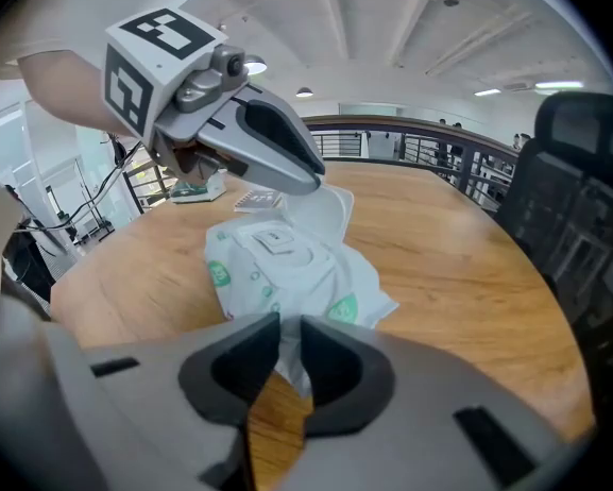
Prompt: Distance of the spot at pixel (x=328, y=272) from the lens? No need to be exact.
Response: 14 cm

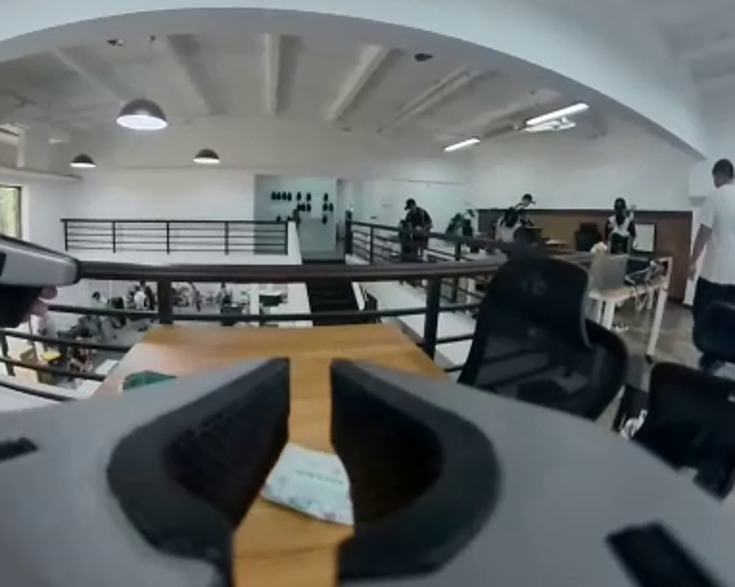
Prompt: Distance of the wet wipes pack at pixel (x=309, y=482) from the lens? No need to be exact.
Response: 47 cm

